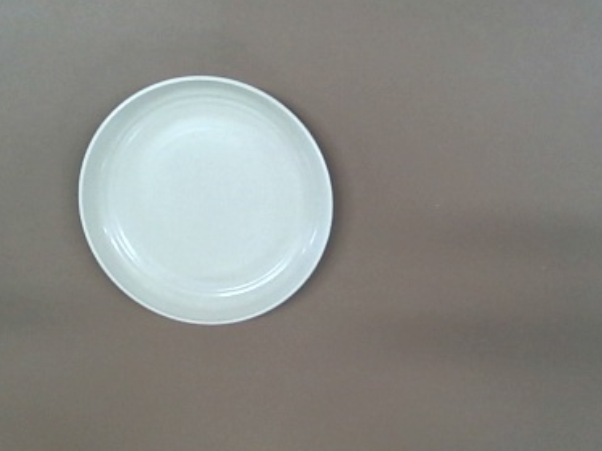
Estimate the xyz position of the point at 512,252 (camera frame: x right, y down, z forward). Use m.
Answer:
(0.179, 0.023, 0.523)

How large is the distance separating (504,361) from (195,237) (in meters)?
0.292

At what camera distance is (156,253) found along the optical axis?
52.4 centimetres

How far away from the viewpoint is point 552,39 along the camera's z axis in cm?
48.4

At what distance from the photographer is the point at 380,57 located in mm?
489

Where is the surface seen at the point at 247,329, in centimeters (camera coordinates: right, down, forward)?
(-4.7, 9.1, 54.4)

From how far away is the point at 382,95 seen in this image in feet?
1.628

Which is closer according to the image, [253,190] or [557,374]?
[253,190]

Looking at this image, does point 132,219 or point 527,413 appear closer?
point 132,219

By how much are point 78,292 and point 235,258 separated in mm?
142

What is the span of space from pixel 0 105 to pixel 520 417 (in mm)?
519

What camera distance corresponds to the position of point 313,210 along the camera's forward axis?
504 millimetres

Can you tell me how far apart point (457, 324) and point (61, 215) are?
350mm

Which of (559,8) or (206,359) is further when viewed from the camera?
(206,359)

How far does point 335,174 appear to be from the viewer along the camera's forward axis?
0.511 m

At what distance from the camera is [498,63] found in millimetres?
489

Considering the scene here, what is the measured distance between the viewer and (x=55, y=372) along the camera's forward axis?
0.557 meters

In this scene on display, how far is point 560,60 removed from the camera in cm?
48.8

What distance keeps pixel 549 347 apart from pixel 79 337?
1.367 feet

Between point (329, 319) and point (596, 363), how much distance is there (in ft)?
0.799

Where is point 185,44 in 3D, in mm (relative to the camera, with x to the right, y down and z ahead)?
(-88, -139, 490)
